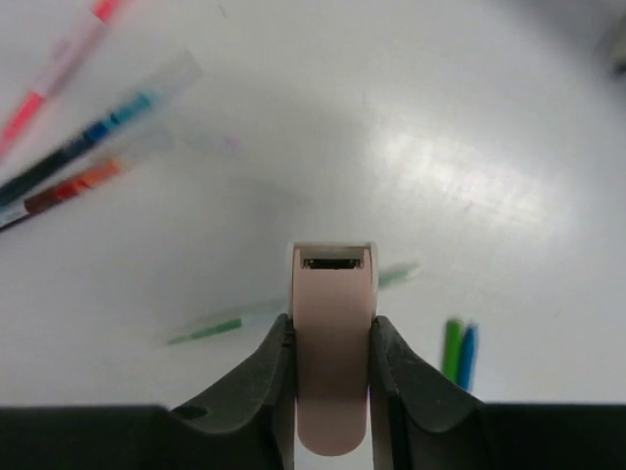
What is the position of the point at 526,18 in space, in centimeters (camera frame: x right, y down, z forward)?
(10.4, -10.6, 22.0)

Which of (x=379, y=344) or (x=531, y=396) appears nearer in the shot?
(x=379, y=344)

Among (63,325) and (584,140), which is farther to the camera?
(63,325)

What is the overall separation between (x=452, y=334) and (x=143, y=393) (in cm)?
18.1

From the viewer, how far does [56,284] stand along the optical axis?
25.7 cm

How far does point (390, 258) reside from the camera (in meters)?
0.246

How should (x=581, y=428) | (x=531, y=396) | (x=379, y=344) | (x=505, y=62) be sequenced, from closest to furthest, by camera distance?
(x=581, y=428) < (x=379, y=344) < (x=505, y=62) < (x=531, y=396)

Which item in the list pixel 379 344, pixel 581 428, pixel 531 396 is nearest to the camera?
pixel 581 428

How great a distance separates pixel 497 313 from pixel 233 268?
148mm

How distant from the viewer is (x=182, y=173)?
9.56 inches

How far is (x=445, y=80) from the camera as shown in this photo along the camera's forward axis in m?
0.227

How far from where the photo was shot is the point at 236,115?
0.236m

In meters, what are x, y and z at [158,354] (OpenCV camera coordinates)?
(-0.087, 0.068, 0.262)

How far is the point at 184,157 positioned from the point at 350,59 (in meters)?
0.098

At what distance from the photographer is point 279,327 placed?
12.9 cm

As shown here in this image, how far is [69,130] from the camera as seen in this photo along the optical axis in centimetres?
24.2

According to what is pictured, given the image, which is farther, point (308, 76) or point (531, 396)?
point (531, 396)

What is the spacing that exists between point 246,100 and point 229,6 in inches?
1.74

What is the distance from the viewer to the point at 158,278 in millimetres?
254

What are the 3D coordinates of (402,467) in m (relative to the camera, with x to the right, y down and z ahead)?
(0.014, 0.037, 0.070)

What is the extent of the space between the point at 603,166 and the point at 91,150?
26.6 centimetres

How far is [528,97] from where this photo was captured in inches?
8.92

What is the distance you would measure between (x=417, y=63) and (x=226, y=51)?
94 mm
